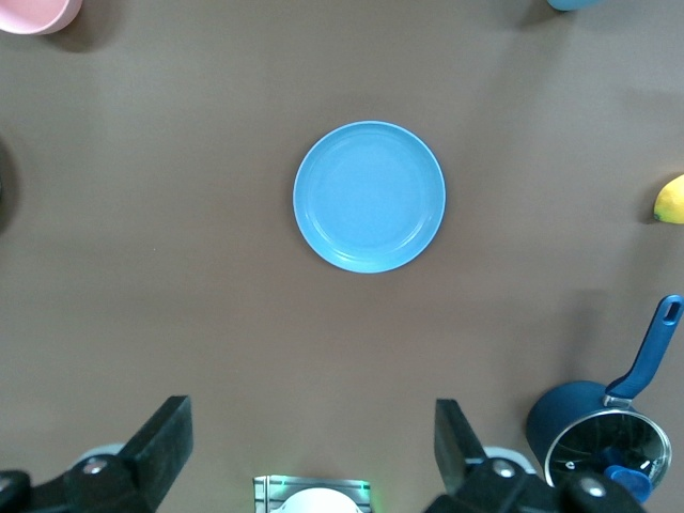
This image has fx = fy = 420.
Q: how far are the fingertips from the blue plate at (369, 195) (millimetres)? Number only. 421
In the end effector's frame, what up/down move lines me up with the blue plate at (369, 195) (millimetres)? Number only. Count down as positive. -98
